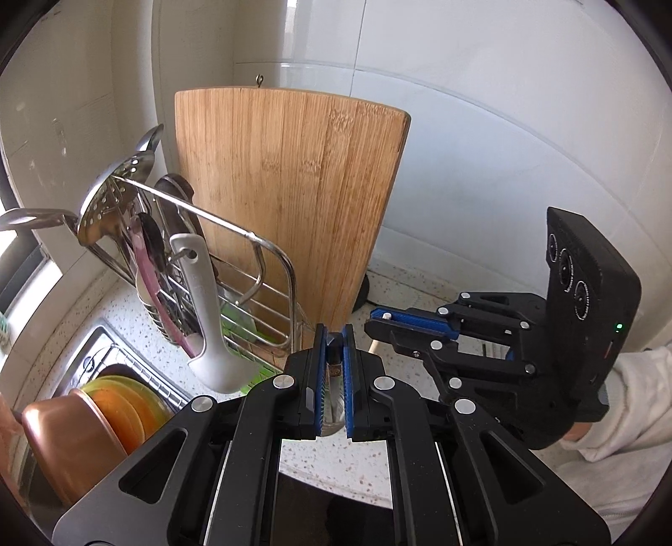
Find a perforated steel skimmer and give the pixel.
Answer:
(110, 201)

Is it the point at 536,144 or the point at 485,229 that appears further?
the point at 485,229

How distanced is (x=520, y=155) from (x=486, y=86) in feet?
0.42

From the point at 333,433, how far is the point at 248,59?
0.66 m

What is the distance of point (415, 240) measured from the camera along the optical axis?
53.0 centimetres

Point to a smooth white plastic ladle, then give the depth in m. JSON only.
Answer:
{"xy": [206, 310], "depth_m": 0.166}

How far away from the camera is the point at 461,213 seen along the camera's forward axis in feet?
1.45

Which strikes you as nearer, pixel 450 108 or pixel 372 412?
pixel 372 412

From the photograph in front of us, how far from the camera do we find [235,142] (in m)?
0.20

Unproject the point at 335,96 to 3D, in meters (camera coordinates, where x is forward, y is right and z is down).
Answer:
(0.147, 0.003, -0.120)

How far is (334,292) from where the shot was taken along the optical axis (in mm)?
263

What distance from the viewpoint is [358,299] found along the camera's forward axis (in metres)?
0.55

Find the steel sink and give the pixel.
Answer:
(90, 357)

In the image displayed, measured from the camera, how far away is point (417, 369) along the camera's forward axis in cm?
46.6

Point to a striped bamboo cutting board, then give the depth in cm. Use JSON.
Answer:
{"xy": [289, 201], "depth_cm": 21.8}

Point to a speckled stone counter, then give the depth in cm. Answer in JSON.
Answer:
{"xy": [336, 462], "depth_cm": 33.9}

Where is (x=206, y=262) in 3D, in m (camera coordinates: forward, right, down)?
(0.140, -0.073, -0.007)

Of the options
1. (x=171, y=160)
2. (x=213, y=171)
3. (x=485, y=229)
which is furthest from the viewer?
(x=485, y=229)

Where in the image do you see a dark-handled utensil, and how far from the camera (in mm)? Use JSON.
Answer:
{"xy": [336, 342], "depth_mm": 112}

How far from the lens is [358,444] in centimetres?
36.3

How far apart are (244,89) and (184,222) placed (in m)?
0.13

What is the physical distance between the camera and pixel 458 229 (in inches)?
18.55

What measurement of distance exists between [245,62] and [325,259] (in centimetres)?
46.0
